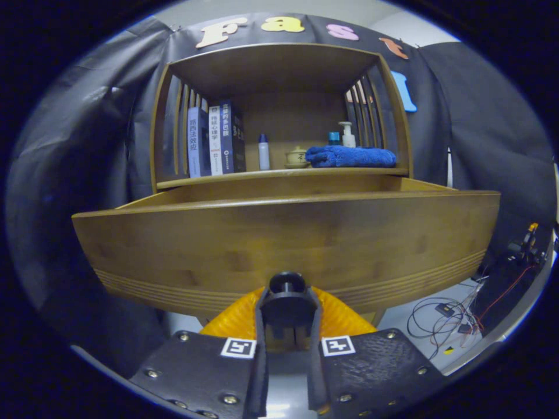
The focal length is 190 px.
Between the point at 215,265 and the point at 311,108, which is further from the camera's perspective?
the point at 311,108

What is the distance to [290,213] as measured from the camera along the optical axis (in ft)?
0.395

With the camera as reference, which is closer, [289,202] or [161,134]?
[289,202]

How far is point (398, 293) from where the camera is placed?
0.135m

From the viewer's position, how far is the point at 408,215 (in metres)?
0.118

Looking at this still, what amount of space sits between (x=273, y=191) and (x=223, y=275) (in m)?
0.230

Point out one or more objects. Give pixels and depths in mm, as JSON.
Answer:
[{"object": "cabinet", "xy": [284, 105], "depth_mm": 614}, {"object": "small white bottle", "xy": [264, 152], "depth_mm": 559}, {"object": "folded blue towel", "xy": [351, 156], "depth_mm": 350}, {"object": "wooden drawer", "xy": [284, 244], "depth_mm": 126}, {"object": "small lidded jar", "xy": [297, 157], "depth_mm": 544}, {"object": "dark round knob", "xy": [287, 283], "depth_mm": 126}]

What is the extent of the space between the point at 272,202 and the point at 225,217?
0.111ft

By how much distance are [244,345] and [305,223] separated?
0.090 meters

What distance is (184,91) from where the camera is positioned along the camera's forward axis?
429mm

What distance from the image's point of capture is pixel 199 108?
0.454 m

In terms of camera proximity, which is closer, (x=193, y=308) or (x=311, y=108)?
(x=193, y=308)

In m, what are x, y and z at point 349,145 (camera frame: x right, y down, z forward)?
(0.224, -0.241, 0.560)

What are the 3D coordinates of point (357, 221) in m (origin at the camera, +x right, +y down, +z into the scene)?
(0.052, 0.009, 0.120)

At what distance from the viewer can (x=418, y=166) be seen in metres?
0.712

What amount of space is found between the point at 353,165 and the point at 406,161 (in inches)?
4.91

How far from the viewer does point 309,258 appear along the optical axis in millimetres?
129

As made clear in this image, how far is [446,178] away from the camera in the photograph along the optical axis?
2.422ft
